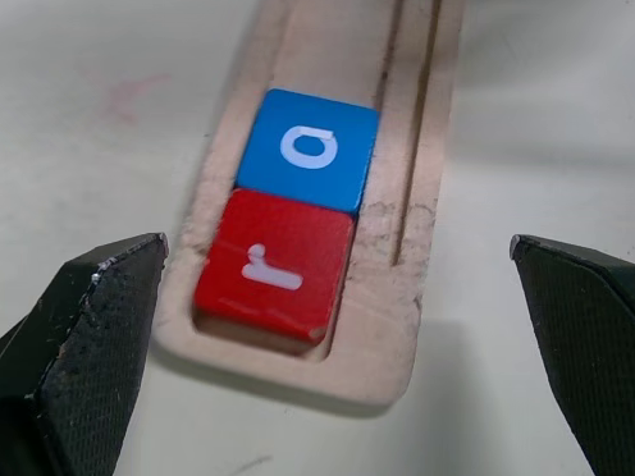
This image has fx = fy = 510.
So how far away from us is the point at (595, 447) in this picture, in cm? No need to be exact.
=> Looks like 8 centimeters.
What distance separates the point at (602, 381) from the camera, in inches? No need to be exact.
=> Maybe 3 inches.
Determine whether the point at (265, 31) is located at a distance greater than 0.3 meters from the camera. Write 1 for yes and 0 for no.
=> 0
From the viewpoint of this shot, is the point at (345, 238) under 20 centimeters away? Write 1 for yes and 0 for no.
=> 1
